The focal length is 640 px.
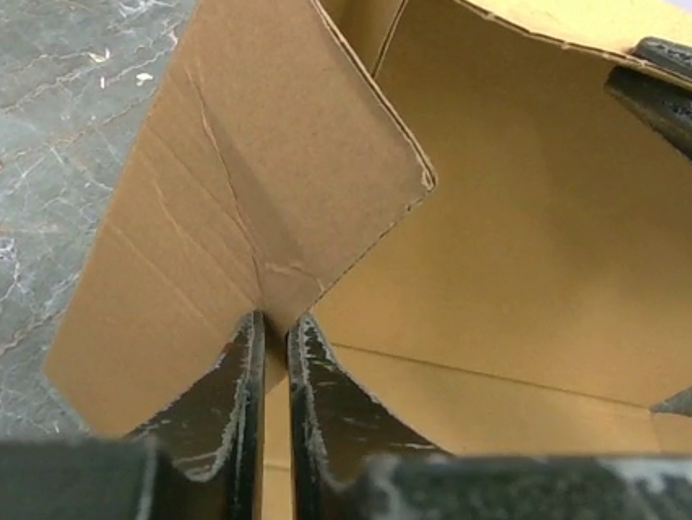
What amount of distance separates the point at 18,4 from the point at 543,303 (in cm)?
29.6

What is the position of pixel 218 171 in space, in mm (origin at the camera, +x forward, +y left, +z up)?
(138, 28, 19)

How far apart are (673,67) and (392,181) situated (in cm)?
8.0

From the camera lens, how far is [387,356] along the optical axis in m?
0.296

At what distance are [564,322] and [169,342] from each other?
0.622 ft

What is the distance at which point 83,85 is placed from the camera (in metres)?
0.303

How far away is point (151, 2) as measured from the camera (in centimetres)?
35.8

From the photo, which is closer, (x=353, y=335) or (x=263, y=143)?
(x=263, y=143)

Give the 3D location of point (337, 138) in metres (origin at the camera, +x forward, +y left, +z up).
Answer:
(0.118, 0.002, 0.022)

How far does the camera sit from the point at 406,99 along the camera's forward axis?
194mm

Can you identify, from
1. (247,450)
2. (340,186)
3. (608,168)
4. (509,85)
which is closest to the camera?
(247,450)

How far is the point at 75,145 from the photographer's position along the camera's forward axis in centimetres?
28.2

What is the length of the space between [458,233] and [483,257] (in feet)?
0.060

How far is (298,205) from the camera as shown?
0.415ft

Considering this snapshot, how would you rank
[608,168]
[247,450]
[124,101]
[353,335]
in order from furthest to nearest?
[124,101], [353,335], [608,168], [247,450]

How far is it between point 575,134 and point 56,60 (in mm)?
245

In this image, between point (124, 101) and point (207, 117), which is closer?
point (207, 117)

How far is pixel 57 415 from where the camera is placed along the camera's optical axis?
219 millimetres

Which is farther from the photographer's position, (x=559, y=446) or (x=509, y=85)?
(x=559, y=446)

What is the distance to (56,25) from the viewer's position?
31.6cm

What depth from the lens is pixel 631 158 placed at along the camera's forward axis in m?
0.216

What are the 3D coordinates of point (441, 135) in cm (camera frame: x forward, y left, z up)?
(20.6, -3.0, 4.0)

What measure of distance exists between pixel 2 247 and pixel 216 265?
14.4 centimetres
